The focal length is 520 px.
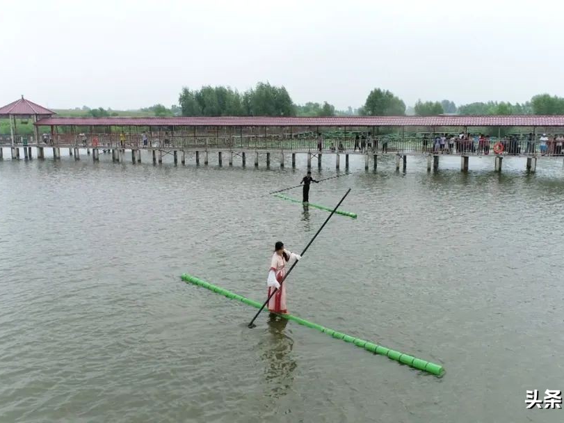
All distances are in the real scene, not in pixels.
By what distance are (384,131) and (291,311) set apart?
158ft

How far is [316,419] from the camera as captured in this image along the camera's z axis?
26.8 feet

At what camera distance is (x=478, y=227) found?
1988 cm

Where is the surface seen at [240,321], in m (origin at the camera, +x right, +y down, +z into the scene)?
(-0.94, 2.48, 11.67)

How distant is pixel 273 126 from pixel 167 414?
33.3 meters

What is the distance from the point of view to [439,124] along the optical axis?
119 feet

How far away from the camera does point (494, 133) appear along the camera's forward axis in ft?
179

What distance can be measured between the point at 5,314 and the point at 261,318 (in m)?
5.92

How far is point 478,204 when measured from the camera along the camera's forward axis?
24786mm

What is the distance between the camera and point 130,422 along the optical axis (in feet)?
26.9

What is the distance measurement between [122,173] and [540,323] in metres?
32.5

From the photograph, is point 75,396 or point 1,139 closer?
point 75,396

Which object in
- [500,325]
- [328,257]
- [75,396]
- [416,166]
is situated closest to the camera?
[75,396]

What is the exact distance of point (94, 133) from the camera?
4649cm

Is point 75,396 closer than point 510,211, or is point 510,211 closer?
point 75,396

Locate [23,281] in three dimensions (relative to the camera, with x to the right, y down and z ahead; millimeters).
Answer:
(-7008, 1900, 14311)

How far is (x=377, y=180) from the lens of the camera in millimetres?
34377

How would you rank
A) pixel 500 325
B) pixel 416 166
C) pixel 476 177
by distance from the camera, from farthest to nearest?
pixel 416 166 → pixel 476 177 → pixel 500 325

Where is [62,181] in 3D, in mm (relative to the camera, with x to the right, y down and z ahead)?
(-13935, -1878, 33324)

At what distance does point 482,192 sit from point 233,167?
21225 mm

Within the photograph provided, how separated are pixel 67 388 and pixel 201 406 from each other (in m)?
2.47

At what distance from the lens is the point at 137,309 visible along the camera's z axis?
488 inches
